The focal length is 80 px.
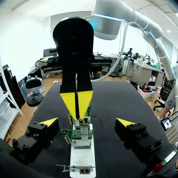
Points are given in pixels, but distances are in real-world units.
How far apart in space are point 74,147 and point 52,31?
3491mm

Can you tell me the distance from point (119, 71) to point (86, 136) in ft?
5.983

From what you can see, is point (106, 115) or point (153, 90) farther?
point (153, 90)

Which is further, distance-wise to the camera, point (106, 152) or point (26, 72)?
point (26, 72)

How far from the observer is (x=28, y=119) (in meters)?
1.072

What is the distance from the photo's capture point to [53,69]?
141 millimetres

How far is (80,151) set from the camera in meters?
0.197

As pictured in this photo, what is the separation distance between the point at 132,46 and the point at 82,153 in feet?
11.133

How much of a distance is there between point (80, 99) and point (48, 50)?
10.800 feet

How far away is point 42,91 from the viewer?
1.720m

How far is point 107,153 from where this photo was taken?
197 mm

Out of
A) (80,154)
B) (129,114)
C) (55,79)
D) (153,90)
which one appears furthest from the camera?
(55,79)

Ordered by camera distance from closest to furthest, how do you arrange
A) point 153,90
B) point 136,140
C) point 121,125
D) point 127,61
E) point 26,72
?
point 136,140 → point 121,125 → point 153,90 → point 26,72 → point 127,61

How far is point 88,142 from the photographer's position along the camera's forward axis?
16.8cm

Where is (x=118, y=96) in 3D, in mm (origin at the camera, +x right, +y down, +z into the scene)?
(197, 47, 486)

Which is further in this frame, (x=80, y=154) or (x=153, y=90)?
(x=153, y=90)

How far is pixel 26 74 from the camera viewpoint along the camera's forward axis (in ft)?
5.903

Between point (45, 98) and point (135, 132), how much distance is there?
50.9 centimetres

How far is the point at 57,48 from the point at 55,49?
0.064 m

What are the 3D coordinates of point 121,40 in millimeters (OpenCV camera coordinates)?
(1274, -1866, 2393)

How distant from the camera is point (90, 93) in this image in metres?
0.104

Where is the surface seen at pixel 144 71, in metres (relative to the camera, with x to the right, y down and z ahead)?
(1.339, -0.442, 1.516)

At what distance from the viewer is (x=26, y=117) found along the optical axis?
109.5cm
